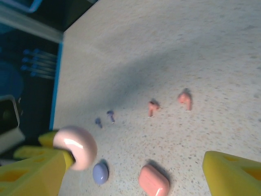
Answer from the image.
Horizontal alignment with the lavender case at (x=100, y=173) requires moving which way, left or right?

Going by the photo, left.

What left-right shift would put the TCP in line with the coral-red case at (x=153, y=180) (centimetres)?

3.7 cm to the right.

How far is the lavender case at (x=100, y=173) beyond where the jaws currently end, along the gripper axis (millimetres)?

193 mm or so.

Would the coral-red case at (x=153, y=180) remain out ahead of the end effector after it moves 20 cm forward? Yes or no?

no

